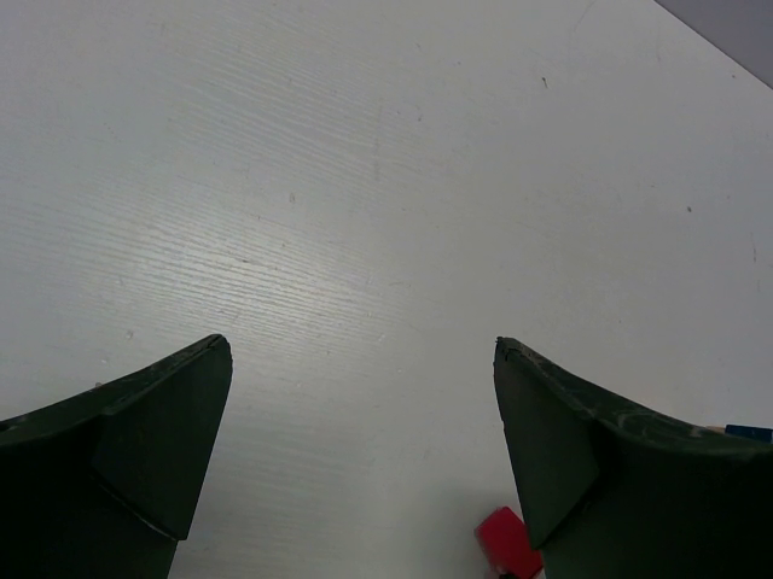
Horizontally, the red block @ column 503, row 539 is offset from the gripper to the right.
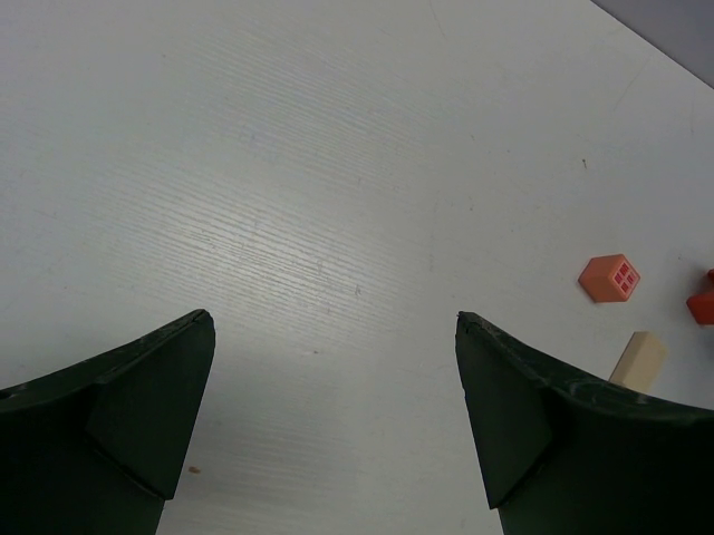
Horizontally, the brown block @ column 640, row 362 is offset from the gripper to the right.
